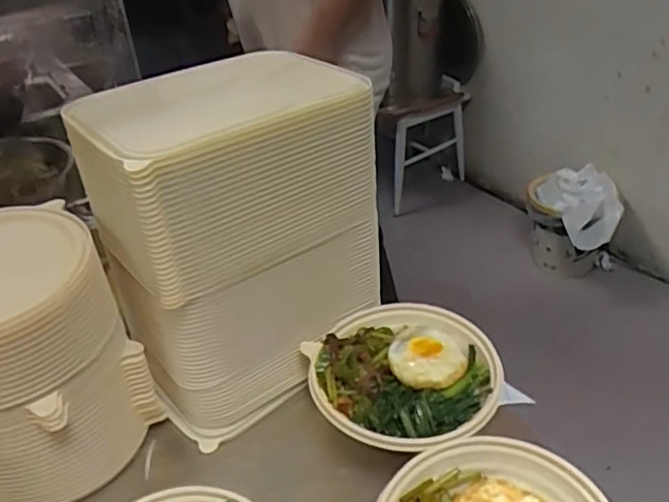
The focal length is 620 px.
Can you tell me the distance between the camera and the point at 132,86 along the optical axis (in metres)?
0.580

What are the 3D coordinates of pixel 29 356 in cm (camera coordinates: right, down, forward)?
(-22.7, 7.9, 46.2)

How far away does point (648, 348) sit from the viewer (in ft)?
5.167

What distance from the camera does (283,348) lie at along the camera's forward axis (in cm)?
61.5

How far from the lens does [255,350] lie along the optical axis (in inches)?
23.39

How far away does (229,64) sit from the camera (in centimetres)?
66.3

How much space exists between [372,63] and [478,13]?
3.576 ft

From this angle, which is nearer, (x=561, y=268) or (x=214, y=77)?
(x=214, y=77)

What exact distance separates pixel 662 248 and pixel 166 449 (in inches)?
63.23

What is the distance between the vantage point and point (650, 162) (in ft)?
5.639

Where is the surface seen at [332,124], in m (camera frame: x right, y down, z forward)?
(-0.001, -0.112, 0.551)

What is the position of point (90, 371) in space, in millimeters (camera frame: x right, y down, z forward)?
(-199, 98, 506)

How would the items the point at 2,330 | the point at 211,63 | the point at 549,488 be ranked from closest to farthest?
1. the point at 2,330
2. the point at 549,488
3. the point at 211,63

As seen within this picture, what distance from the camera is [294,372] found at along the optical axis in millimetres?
633

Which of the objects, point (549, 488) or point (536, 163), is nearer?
point (549, 488)

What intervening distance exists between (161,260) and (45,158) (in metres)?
0.574

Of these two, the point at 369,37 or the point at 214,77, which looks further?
the point at 369,37

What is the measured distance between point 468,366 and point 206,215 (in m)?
0.275

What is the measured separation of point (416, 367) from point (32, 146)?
0.710 m

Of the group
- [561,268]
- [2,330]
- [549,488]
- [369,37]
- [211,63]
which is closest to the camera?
[2,330]

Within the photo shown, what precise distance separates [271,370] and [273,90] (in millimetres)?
289

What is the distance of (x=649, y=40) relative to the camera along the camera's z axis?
164.6 centimetres

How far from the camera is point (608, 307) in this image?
5.704ft
